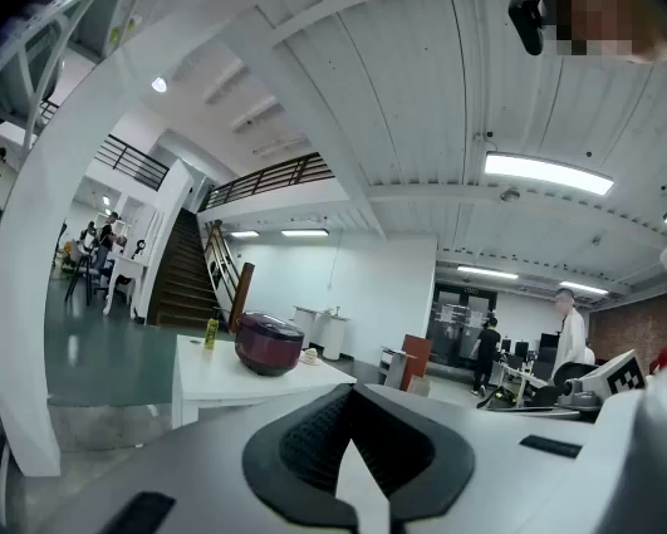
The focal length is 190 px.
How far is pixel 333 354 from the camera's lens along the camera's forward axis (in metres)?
2.94

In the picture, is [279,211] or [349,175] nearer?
[349,175]

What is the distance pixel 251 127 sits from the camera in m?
5.92

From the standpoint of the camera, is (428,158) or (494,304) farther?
(494,304)

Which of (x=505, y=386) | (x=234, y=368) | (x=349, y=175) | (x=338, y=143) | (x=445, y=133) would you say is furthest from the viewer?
(x=505, y=386)

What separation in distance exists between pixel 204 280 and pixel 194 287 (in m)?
0.47

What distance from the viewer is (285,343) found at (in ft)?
2.27

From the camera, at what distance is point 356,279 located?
11.942 feet

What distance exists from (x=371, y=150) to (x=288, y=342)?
6.970 feet

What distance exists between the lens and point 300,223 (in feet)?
14.23

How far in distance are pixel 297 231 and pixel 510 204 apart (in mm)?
3575

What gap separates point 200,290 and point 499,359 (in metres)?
6.64

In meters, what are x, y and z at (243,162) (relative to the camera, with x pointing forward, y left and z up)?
(6.865, 3.574, 4.177)

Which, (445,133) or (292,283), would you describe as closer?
(445,133)

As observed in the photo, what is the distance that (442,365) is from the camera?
14.511 feet

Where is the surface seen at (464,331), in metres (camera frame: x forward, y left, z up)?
(4.453, -3.682, -1.739)

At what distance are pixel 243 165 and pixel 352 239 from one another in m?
6.05

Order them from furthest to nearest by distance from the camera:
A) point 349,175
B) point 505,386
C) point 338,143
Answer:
point 505,386 → point 349,175 → point 338,143

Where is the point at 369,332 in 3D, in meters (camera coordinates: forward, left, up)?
(3.199, -0.644, -1.160)

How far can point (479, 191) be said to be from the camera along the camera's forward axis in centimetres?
182.3

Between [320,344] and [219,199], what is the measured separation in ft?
17.43

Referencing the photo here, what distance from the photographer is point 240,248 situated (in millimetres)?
5772

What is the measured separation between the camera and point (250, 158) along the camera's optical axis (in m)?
7.07
